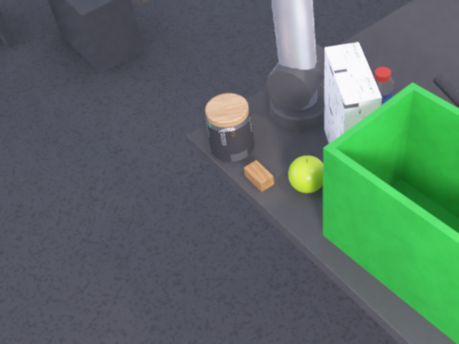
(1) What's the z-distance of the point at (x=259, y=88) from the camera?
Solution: 235.6 cm
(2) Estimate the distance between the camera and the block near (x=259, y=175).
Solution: 117.0 cm
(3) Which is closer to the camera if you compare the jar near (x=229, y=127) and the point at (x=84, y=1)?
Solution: The jar near (x=229, y=127)
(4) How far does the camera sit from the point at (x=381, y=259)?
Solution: 97.7 cm
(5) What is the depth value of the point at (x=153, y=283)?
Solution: 184.0 cm
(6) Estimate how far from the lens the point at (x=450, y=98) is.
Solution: 113.2 cm
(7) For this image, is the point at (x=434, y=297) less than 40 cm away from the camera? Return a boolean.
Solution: False
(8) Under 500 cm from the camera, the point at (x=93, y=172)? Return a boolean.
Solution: True
